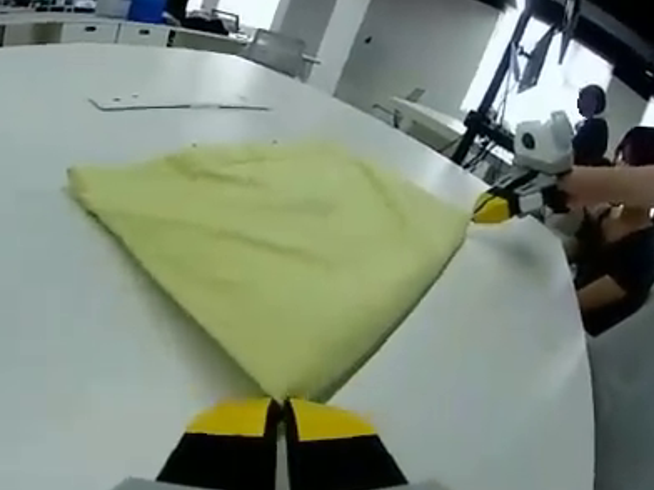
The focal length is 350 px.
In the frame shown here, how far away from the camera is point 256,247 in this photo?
20.0 cm

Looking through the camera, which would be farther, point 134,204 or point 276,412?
point 134,204

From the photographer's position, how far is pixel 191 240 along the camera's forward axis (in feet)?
0.599

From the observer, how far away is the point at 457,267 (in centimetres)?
31.5

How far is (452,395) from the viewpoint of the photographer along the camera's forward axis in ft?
0.578

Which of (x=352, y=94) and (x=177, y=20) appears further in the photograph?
(x=352, y=94)

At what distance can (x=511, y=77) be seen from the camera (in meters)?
0.871

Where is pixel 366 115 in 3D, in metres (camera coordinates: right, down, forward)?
(0.109, -0.335, 0.873)

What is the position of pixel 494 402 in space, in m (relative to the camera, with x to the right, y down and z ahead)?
(0.106, 0.094, 0.183)

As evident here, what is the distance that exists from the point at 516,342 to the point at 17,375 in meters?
0.318

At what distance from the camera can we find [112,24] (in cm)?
156.8

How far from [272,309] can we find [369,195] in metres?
0.203

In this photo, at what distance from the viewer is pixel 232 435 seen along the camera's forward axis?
83 mm

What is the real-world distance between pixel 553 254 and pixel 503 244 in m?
0.199

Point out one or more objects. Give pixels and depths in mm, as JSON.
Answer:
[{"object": "yellow garment", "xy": [277, 235], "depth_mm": 218}, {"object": "thin flat strip", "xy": [177, 105], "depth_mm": 395}]

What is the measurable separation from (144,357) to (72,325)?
0.035m

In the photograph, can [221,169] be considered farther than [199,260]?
Yes

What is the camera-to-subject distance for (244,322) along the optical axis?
15.4cm
